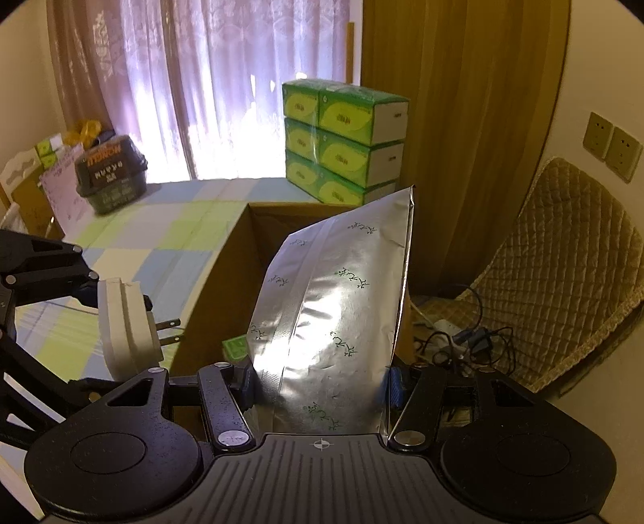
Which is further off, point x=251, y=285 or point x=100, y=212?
Point x=100, y=212.
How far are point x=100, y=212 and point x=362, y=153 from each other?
Approximately 0.697 meters.
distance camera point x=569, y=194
Approximately 0.457 meters.
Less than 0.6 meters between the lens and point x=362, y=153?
Yep.
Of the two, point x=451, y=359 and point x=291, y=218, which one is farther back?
Point x=451, y=359.
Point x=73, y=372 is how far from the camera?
Approximately 0.351 meters.
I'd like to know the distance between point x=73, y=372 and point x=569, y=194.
Approximately 0.997 meters.
